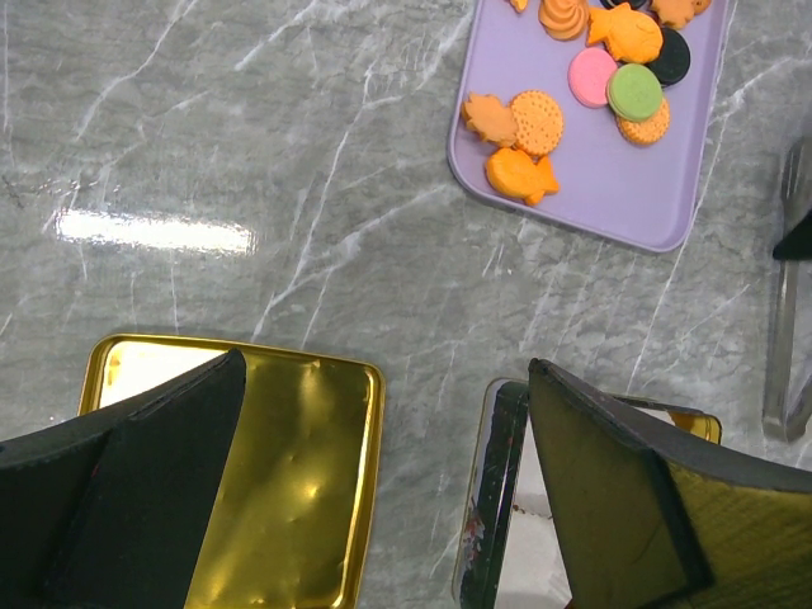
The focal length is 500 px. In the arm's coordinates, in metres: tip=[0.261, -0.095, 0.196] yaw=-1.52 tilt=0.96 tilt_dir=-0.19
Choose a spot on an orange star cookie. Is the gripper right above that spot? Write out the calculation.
Orange star cookie: at (486, 117)
Going straight down, the gripper lands at: (302, 344)
Offset right in the image: about 0.117 m
Offset up in the image: about 0.157 m
Image right, in the arm's axes = (cos(yaw), sin(yaw)) = (cos(-1.52), sin(-1.52)) = (0.051, -0.999)
Image up, in the arm's axes = (-sin(yaw), cos(yaw)) = (0.999, 0.051)
Move = offset right * image right + offset up * image up = 0.117 * (0.051, -0.999) + 0.157 * (0.999, 0.051) = (0.163, -0.109) m
Goal = tip + move = (0.261, -0.095) + (0.163, -0.109) = (0.424, -0.204) m
Distance to move = sqrt(0.163^2 + (-0.109)^2) = 0.196 m
Lined up (within 0.02 m)? 0.196 >= 0.02, so no
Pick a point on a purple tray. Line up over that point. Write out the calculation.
Purple tray: at (627, 193)
Going straight down, the gripper lands at: (302, 344)
Offset right in the image: about 0.256 m
Offset up in the image: about 0.123 m
Image right, in the arm's axes = (cos(yaw), sin(yaw)) = (cos(-1.52), sin(-1.52)) = (0.051, -0.999)
Image up, in the arm's axes = (-sin(yaw), cos(yaw)) = (0.999, 0.051)
Move = offset right * image right + offset up * image up = 0.256 * (0.051, -0.999) + 0.123 * (0.999, 0.051) = (0.136, -0.249) m
Goal = tip + move = (0.261, -0.095) + (0.136, -0.249) = (0.397, -0.344) m
Distance to move = sqrt(0.136^2 + (-0.249)^2) = 0.284 m
Lined up before moving (within 0.02 m)? 0.284 >= 0.02, so no
